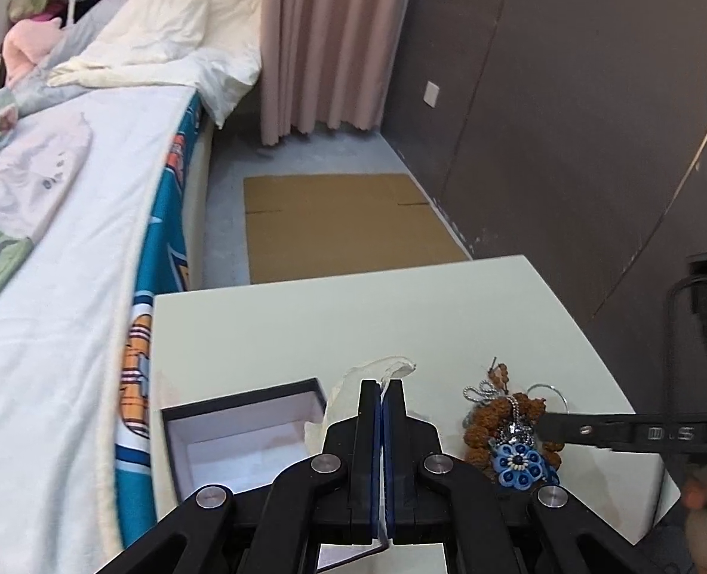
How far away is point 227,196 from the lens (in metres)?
1.237

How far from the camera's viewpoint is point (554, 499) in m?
0.058

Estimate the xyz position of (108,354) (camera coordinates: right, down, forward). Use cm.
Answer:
(-21.8, 5.8, 27.0)

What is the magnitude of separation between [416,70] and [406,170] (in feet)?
1.497

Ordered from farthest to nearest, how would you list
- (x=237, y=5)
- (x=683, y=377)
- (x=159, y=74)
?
(x=237, y=5) → (x=159, y=74) → (x=683, y=377)

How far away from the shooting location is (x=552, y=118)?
2.465 feet

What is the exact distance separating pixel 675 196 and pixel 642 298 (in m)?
0.220

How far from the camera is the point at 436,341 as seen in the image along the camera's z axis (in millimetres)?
338

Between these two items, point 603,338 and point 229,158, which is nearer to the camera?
point 603,338

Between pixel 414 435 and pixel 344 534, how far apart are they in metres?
0.035

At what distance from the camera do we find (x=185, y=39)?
101.5cm

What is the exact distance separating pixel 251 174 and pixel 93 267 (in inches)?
43.69

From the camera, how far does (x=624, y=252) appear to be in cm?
61.1

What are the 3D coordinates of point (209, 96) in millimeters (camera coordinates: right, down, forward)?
(-414, -537, 886)

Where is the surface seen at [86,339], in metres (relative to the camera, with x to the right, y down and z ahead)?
(-0.249, 0.047, 0.273)

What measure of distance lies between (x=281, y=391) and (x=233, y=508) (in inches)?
6.40

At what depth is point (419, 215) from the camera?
51.47 inches

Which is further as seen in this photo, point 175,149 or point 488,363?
point 175,149

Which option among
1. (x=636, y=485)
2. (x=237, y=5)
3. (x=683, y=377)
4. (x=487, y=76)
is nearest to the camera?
(x=636, y=485)

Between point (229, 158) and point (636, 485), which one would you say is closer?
point (636, 485)

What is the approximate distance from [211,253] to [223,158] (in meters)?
0.608

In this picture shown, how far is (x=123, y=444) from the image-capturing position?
22.5cm

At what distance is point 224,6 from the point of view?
113.1 centimetres
